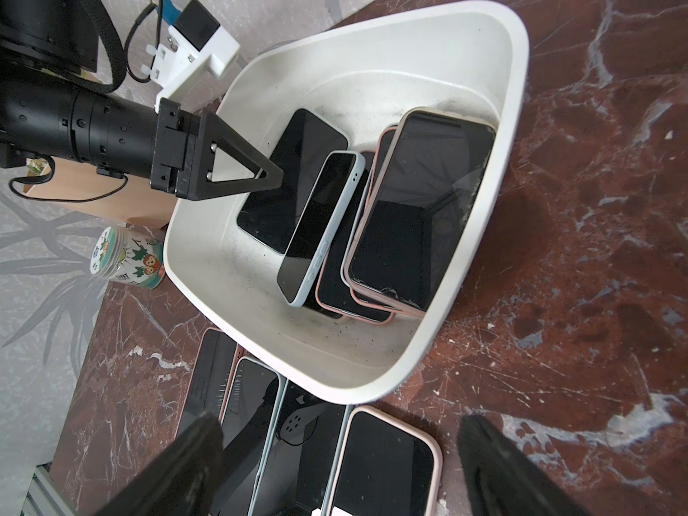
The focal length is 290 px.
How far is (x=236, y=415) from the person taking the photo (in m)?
0.31

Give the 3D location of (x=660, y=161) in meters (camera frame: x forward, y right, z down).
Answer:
(0.191, 0.204, -0.058)

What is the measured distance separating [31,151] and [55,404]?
0.64 metres

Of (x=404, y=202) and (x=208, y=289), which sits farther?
(x=208, y=289)

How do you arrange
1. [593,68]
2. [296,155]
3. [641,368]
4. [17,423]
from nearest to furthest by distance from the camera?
[641,368]
[593,68]
[296,155]
[17,423]

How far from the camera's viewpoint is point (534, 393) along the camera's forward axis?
0.19m

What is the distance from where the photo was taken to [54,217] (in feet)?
2.01

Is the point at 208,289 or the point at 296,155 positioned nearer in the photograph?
the point at 208,289

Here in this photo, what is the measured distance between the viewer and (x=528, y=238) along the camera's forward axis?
0.22 metres

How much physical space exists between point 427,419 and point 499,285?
0.11 m

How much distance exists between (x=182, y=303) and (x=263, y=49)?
1.434 feet

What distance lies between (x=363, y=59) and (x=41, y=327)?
778 mm

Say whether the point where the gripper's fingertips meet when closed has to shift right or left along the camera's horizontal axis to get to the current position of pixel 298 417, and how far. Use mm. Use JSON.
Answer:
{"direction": "left", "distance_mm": 42}

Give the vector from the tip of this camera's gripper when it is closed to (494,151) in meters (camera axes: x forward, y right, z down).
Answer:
(0.073, 0.087, -0.108)

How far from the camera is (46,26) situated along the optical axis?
19.3 cm

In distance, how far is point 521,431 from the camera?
190 mm

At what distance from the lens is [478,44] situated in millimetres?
219

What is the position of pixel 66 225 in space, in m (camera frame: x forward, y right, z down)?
(0.628, -0.613, -0.066)

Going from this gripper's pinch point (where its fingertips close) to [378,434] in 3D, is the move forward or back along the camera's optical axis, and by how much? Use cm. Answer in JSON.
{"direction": "forward", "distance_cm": 13.3}

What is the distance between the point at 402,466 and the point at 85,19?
380mm

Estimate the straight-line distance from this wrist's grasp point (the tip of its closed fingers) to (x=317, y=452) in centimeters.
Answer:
18.9

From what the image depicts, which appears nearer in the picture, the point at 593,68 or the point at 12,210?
the point at 593,68

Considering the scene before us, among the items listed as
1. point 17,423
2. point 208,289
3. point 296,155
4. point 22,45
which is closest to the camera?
point 22,45

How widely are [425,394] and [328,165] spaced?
0.23 metres

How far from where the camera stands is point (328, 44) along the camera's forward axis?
0.30 m

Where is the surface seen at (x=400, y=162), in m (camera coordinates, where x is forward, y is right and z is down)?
(0.241, 0.047, -0.073)

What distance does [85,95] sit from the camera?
21.5 cm
